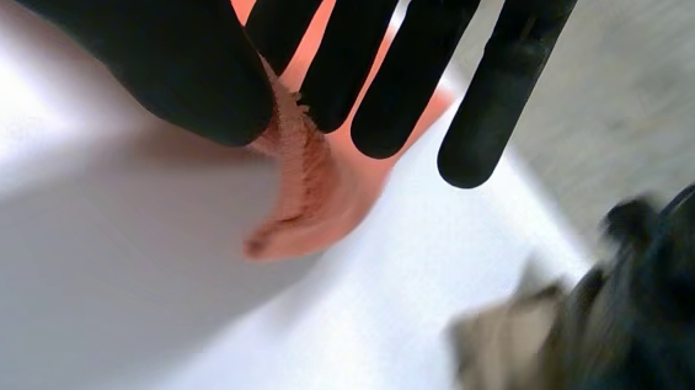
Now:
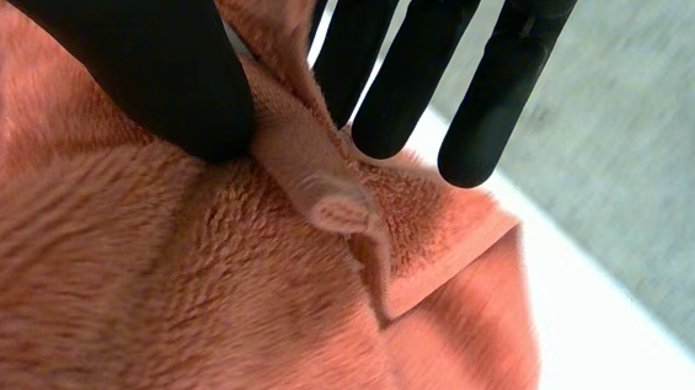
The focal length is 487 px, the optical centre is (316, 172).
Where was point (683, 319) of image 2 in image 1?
[574, 182]
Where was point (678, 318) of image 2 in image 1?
[571, 181]
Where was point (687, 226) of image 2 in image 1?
[595, 102]
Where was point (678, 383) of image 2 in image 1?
[539, 217]
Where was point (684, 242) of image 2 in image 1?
[590, 116]
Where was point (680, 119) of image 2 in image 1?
[613, 1]
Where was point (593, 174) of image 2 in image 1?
hidden
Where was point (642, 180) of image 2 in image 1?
[568, 56]
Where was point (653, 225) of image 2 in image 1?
[569, 98]
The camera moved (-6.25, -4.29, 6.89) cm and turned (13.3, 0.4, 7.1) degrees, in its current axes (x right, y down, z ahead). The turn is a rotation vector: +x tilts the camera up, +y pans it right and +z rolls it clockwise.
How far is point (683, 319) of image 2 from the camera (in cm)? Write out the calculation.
Match in image 1: (574, 182)
Lens distortion: small
With the camera's turn undone = (574, 182) rotated by (-13.3, -0.4, -7.1) degrees = (582, 264)
Disparity in x = 582 - 683 = -101 px
Pixels from centre = 582 - 316 = 266 px
Depth = (focal length * move right - pixels from centre * move ahead) / disparity = (487 * (-6.25) - 266 * 6.89) / (-101) = (-3043.75 - 1832.74) / (-101) = -4876.49 / (-101) = 48.3 cm
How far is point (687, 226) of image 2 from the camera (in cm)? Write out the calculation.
Match in image 1: (595, 102)
Lens distortion: small
With the camera's turn undone = (595, 102) rotated by (-13.3, -0.4, -7.1) degrees = (583, 182)
Disparity in x = 583 - 687 = -104 px
Pixels from centre = 583 - 316 = 267 px
Depth = (focal length * move right - pixels from centre * move ahead) / disparity = (487 * (-6.25) - 267 * 6.89) / (-104) = (-3043.75 - 1839.63) / (-104) = -4883.38 / (-104) = 47.0 cm
